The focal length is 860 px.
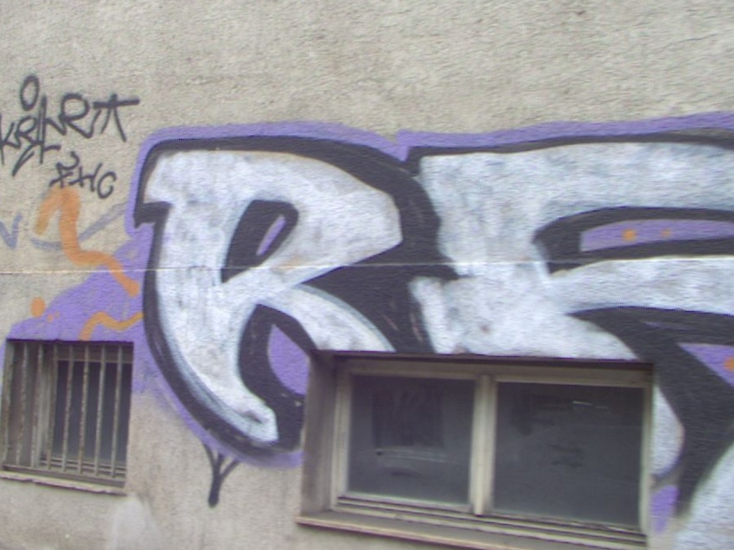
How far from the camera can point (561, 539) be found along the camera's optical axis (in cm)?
379

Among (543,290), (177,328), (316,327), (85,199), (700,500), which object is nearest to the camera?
(700,500)

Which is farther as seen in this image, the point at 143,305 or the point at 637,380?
the point at 143,305

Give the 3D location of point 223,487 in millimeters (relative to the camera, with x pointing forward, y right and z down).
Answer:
(4070, -704, 993)

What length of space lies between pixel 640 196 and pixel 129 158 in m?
2.61

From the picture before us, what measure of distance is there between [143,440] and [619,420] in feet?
7.54

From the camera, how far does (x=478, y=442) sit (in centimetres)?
401

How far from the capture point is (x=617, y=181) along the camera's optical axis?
3687 millimetres

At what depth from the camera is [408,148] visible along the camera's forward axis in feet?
13.3

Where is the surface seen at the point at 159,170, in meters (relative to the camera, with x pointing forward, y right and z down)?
(4.58, -1.12, -0.54)

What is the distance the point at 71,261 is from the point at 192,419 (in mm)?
1256

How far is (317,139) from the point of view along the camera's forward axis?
4.26 meters

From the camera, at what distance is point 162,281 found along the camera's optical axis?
14.5ft

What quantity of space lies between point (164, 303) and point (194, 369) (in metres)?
0.38

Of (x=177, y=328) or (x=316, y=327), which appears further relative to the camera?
(x=177, y=328)

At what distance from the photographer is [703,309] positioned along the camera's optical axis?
136 inches

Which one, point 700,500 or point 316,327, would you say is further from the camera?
point 316,327

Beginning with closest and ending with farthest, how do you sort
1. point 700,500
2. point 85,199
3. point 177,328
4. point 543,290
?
point 700,500
point 543,290
point 177,328
point 85,199

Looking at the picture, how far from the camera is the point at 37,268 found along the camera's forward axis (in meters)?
4.83

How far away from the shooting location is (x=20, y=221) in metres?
4.93

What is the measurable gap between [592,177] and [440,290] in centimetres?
75

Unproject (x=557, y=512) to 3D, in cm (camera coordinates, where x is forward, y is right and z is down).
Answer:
(382, 82, 99)

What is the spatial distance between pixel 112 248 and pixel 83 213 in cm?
30
